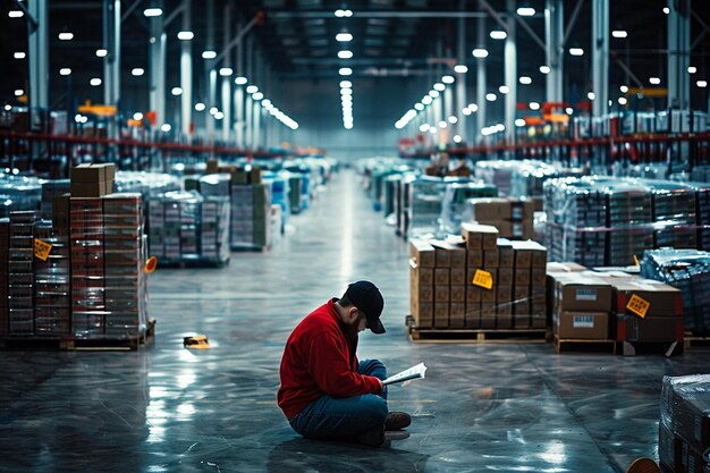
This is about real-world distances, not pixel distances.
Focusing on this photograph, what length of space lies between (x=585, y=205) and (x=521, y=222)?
1.89 metres

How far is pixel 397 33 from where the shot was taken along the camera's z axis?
198 ft

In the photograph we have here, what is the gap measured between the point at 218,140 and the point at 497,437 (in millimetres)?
46193

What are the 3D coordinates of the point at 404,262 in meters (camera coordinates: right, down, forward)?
(0.87, 0.46, 20.56)

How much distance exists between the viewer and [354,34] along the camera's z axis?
59781 mm

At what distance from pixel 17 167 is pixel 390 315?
34.7 ft

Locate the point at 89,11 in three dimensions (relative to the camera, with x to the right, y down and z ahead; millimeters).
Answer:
(-10746, -9073, 47094)

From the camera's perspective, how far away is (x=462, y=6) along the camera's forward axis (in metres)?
44.3

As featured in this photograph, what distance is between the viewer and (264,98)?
236 ft

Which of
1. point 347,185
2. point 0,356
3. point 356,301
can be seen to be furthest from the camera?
point 347,185

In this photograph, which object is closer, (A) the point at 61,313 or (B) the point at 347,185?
(A) the point at 61,313

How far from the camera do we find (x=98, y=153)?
97.5 ft

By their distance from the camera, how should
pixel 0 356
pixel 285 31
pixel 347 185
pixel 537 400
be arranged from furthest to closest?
1. pixel 347 185
2. pixel 285 31
3. pixel 0 356
4. pixel 537 400

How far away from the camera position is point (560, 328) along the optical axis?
11156 mm

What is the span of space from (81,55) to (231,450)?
5543 centimetres

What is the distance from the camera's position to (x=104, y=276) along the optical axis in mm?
11242

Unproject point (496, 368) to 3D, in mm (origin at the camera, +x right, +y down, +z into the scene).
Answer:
(1265, 1179, 10445)

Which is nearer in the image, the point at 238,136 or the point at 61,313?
the point at 61,313

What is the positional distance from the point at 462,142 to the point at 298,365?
42.1 m

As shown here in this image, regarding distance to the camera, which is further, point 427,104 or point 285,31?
point 427,104

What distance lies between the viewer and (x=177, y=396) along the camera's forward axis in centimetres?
920

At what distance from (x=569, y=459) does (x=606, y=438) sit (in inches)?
26.9

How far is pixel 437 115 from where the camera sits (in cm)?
6838
